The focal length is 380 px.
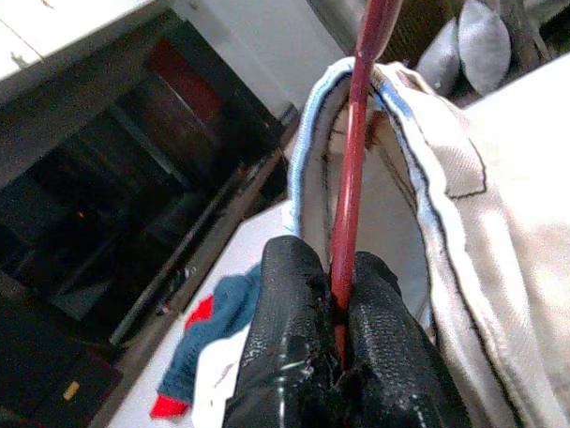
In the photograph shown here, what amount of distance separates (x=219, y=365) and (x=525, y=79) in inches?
25.09

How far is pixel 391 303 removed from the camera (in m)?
0.070

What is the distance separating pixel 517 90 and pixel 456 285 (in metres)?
0.621

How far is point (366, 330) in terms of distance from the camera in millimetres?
65

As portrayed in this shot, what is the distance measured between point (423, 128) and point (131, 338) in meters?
1.236

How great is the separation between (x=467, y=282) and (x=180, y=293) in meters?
1.020

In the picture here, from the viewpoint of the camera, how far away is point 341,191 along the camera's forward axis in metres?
0.084

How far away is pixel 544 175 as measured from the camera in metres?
0.417

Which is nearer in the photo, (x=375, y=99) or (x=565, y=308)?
(x=375, y=99)

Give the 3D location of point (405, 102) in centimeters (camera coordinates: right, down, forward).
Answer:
(3.5, -3.2, 10.8)

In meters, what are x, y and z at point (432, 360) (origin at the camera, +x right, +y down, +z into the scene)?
(0.024, 0.024, 0.061)

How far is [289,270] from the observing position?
0.245ft

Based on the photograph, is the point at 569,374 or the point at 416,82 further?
the point at 569,374

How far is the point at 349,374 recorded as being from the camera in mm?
61

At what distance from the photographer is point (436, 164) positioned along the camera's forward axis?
10.0 centimetres

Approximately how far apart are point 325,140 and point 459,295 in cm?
6.6

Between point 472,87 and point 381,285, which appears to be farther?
point 472,87

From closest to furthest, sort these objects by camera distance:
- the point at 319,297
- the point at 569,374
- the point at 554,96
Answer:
the point at 319,297 < the point at 569,374 < the point at 554,96

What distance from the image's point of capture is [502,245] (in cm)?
9.4

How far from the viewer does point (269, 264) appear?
0.263ft

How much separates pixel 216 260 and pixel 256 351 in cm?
105.5

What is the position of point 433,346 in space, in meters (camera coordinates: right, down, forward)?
(0.026, 0.023, 0.064)

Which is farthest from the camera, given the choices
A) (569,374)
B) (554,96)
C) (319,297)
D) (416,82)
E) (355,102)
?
(554,96)
